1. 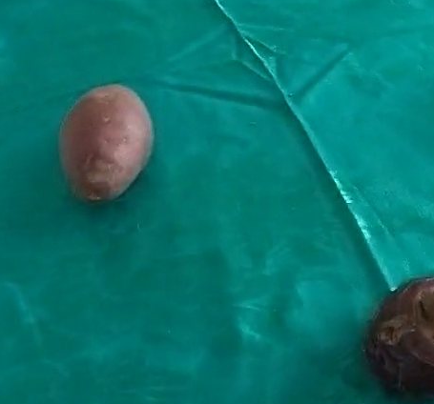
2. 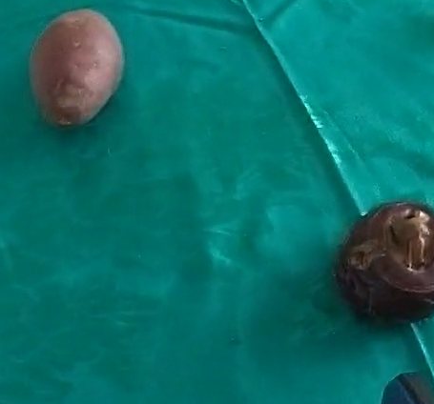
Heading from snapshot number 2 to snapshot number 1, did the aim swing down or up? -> up
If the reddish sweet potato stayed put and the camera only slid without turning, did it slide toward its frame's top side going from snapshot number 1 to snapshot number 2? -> no
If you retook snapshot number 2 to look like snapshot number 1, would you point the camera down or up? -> up
